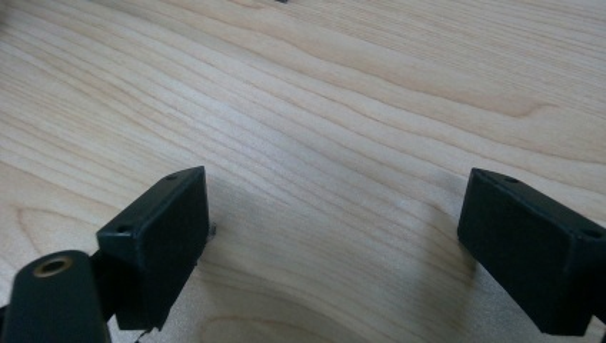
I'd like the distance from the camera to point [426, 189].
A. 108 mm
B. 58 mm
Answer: A.
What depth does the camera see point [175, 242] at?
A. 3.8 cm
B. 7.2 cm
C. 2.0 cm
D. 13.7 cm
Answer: B.
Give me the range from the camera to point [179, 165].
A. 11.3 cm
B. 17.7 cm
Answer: A.
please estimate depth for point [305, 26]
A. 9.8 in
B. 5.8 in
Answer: B.
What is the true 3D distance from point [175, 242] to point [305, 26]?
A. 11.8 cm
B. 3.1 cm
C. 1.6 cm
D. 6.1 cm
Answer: A.
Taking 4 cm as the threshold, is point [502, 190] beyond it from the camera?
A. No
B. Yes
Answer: B.
